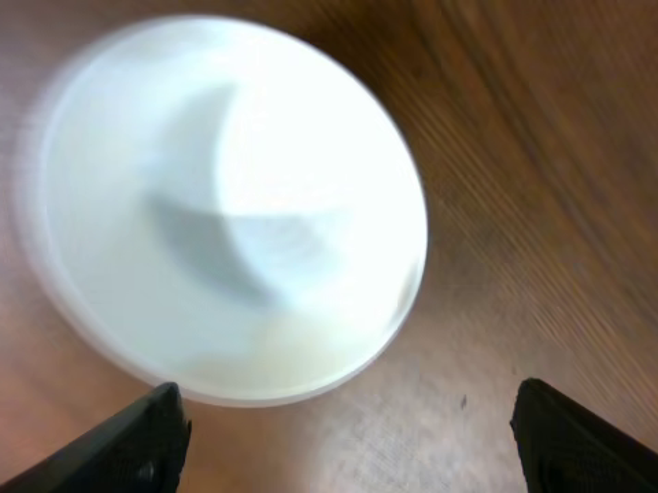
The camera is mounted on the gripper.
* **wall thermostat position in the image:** Can't see any wall thermostat.
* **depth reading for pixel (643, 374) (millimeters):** 183
